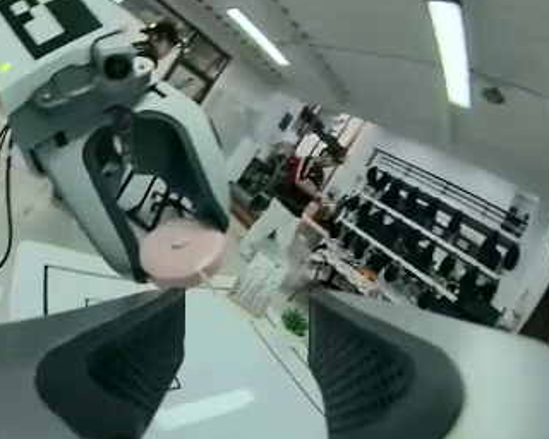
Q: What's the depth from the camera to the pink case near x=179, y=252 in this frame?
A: 13.9 cm
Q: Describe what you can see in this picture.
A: A gripper with dark, curved fingers is at a round pink object above a white table, with other gripper jaws in the foreground and a person and racks of dark items in the room behind.
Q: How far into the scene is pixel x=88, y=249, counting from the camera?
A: 152.9 cm
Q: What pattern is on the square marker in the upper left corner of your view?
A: Black and white blocks
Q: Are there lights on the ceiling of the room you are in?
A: Yes, bright strip lights
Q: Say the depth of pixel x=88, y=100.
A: 12.0 cm
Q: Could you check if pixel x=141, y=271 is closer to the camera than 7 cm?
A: no
